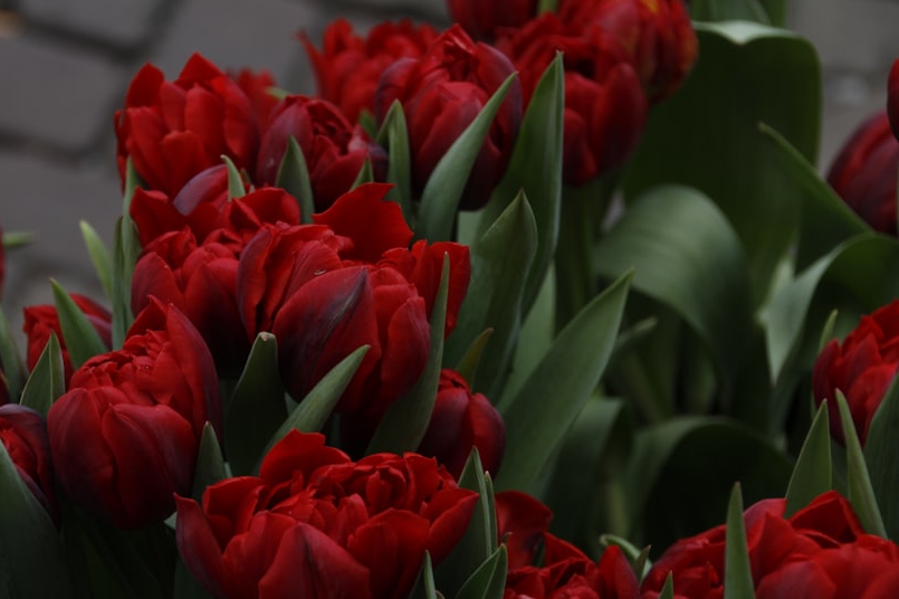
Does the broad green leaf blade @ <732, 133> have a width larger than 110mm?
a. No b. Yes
a. No
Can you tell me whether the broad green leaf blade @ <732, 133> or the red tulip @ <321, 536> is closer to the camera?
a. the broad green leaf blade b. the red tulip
b. the red tulip
